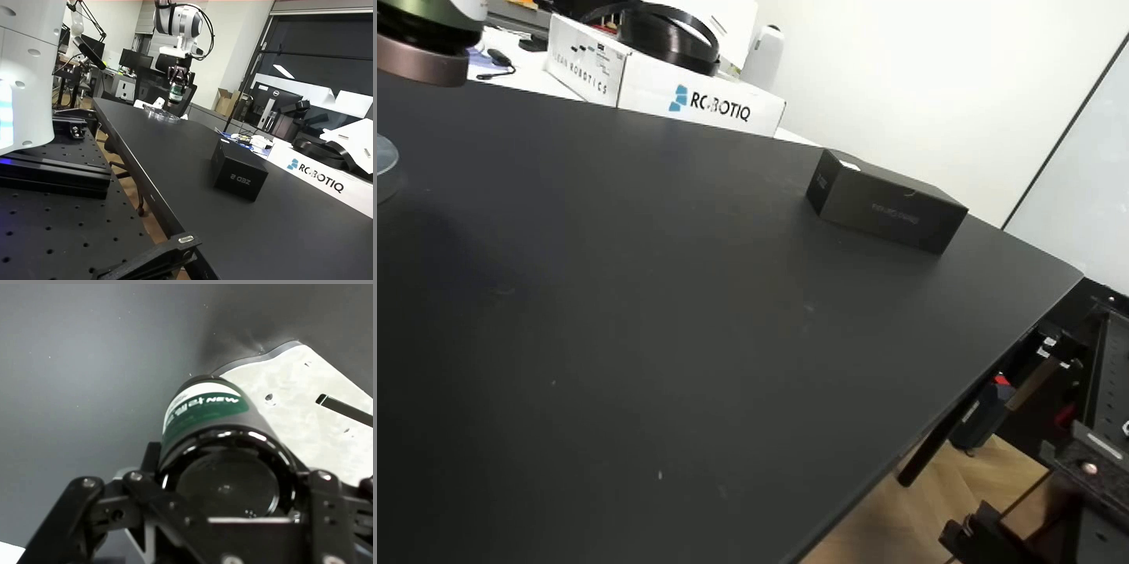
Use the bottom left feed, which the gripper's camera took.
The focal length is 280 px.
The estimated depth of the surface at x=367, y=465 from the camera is 35.5 cm.
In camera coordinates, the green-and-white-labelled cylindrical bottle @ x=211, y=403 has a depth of 15.2 cm.
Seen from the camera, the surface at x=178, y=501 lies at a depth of 9.6 cm.
